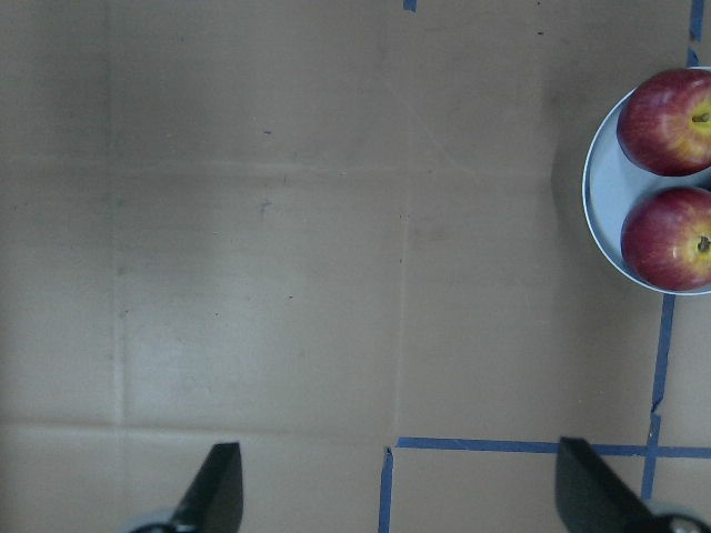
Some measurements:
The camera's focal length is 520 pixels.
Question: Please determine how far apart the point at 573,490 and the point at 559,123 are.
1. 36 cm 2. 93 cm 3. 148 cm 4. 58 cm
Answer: 1

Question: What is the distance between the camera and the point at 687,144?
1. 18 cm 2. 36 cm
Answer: 2

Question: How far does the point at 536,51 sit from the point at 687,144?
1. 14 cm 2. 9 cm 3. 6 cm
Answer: 1

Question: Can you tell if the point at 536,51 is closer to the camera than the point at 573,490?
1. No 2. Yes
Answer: 1

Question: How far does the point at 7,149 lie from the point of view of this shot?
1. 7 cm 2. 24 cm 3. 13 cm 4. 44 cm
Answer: 4

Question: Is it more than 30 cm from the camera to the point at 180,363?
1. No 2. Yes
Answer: 2

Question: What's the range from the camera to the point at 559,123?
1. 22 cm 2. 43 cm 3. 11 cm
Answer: 2

